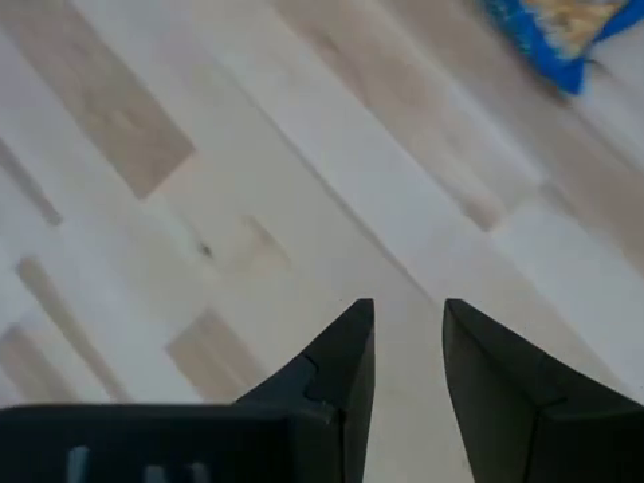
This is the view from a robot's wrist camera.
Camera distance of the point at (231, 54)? around 26 centimetres
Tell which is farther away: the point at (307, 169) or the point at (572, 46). the point at (307, 169)
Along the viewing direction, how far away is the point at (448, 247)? around 23 centimetres
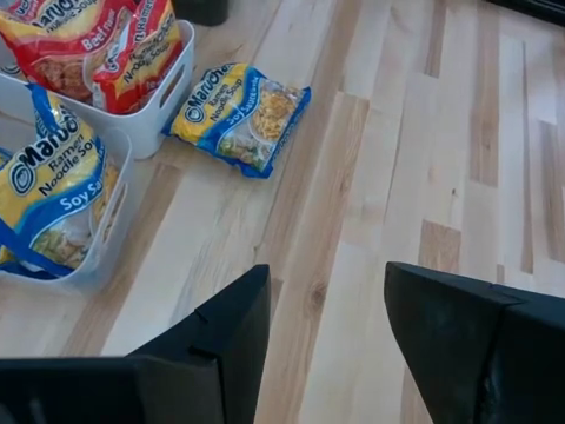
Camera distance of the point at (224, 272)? around 36 centimetres
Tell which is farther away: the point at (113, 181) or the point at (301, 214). the point at (301, 214)
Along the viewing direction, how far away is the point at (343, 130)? around 47 centimetres
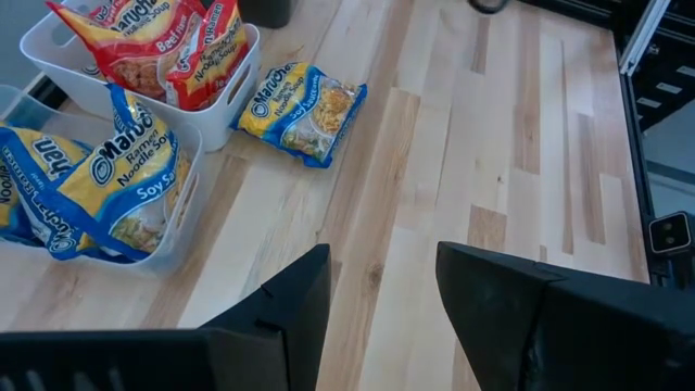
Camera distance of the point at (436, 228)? around 41 centimetres
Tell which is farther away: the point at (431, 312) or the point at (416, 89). the point at (416, 89)
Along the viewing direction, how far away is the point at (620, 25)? around 65 centimetres
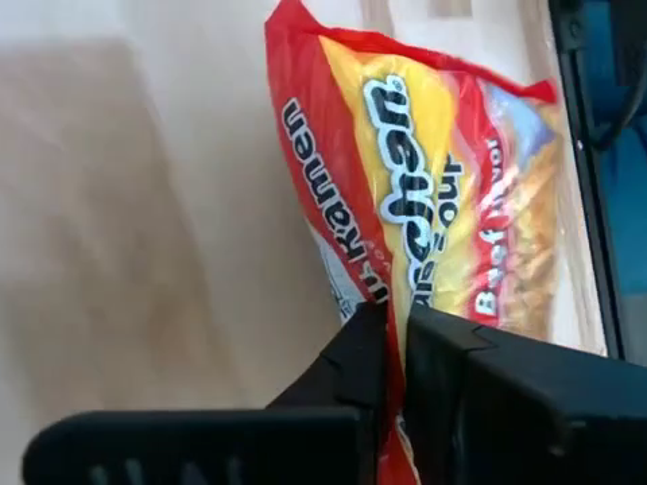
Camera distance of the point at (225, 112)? around 13 centimetres
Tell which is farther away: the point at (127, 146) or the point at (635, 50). the point at (635, 50)
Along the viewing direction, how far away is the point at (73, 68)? around 11 centimetres
